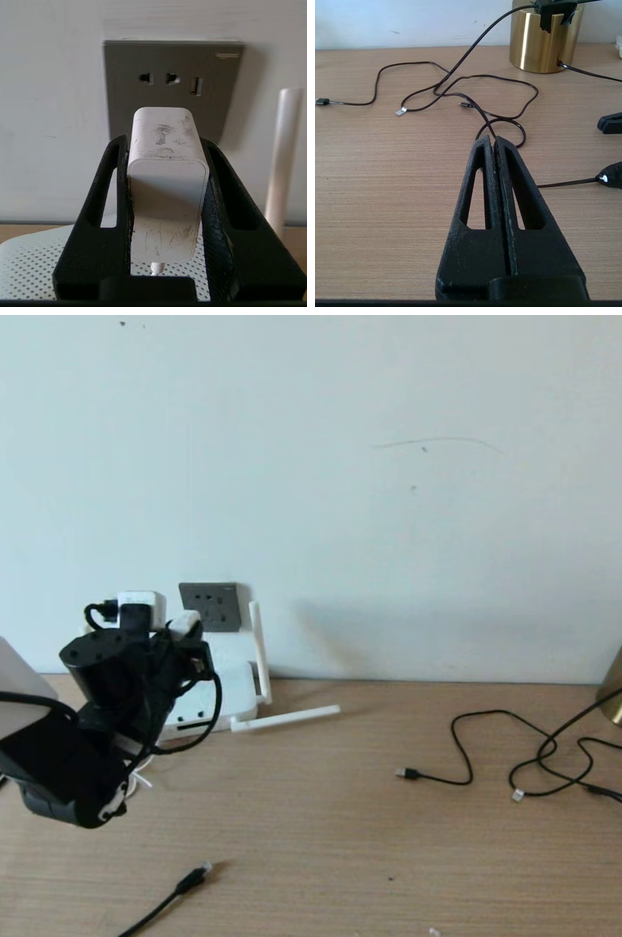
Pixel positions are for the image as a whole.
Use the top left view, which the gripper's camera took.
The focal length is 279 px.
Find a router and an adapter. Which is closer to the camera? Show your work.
Router: pixel (36, 264), depth ≈ 24.8 cm
Adapter: pixel (167, 171), depth ≈ 9.6 cm
Depths: 9.6 < 24.8
Closer: adapter
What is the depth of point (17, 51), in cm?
18.4
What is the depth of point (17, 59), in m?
0.187
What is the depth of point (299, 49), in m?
0.179
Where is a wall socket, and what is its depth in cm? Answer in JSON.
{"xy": [172, 85], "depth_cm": 18.8}
